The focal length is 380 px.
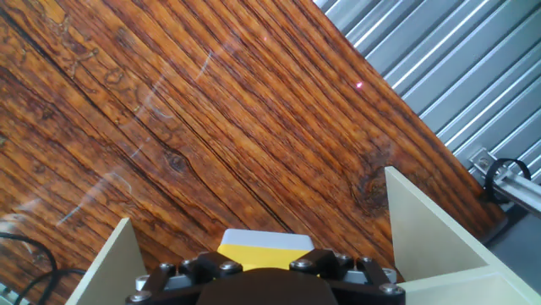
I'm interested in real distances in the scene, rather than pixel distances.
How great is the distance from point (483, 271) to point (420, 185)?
269mm

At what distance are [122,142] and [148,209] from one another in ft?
0.341

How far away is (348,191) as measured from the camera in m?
0.570

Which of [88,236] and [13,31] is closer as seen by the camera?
[13,31]

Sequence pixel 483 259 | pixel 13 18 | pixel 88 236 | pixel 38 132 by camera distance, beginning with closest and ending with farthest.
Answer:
pixel 483 259
pixel 13 18
pixel 38 132
pixel 88 236

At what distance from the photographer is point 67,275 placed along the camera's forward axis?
0.576m

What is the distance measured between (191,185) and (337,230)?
23.1 cm

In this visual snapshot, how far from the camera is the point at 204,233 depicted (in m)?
0.573

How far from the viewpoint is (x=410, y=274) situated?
1.776 ft

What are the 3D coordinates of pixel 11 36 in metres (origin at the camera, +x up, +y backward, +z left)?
(0.141, -0.479, 0.328)

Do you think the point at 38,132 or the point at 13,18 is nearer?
the point at 13,18

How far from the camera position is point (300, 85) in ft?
1.710

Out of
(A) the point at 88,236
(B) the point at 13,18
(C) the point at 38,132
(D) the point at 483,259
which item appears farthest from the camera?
(A) the point at 88,236

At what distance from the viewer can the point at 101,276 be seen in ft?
1.435

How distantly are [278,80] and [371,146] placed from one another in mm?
165

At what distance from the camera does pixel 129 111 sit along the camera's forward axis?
0.515 m

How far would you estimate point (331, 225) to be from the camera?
584 millimetres

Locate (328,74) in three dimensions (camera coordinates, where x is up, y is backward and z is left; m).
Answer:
(0.100, -0.520, -0.075)

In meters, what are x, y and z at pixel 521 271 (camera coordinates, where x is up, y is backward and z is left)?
(-0.202, -0.633, -0.412)

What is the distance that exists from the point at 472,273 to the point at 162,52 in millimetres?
423

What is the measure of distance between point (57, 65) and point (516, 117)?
0.635 metres

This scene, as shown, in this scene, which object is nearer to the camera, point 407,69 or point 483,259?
point 483,259

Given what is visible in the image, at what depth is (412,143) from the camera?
0.556m
